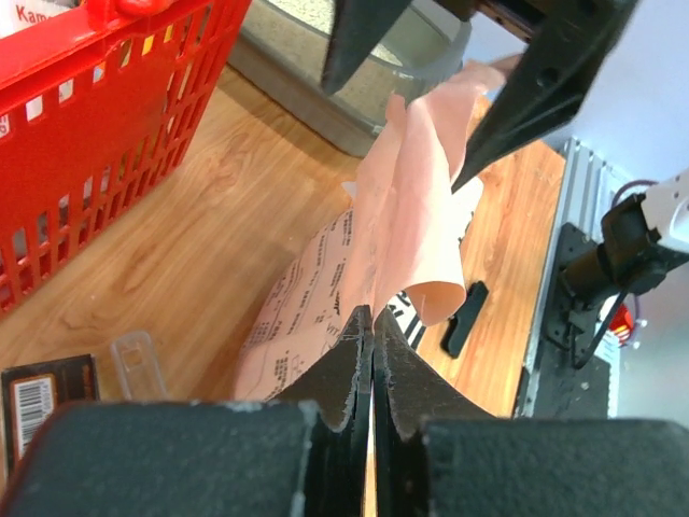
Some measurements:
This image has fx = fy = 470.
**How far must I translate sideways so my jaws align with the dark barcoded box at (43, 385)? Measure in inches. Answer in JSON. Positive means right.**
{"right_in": -8}

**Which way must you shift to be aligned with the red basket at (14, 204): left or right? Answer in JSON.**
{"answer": "left"}

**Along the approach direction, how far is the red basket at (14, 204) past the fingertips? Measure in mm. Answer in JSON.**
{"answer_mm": 78}

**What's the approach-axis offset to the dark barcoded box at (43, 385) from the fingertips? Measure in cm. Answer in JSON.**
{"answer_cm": 3}

